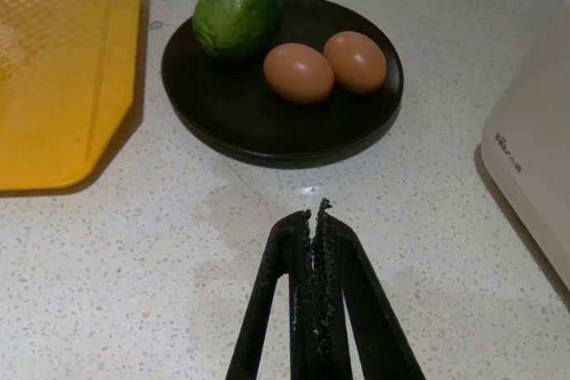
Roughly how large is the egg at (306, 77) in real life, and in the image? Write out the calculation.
Real size ≈ 5.7 cm
Edge pixels: (266, 57), (330, 89)
Size in pixels = √((330 - 266)² + (89 - 57)²) = 72 px
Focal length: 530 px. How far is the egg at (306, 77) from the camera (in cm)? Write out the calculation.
Distance from the camera = focal length × real size / size in pixels = 530 × 5.7 / 72 = 42.0 cm
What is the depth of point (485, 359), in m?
0.345
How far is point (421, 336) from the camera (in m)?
0.351
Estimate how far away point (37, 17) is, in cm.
48.6
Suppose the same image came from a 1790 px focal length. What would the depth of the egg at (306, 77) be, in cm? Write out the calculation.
Distance from the camera = focal length × real size / size in pixels = 1790 × 5.7 / 72 = 141.7 cm
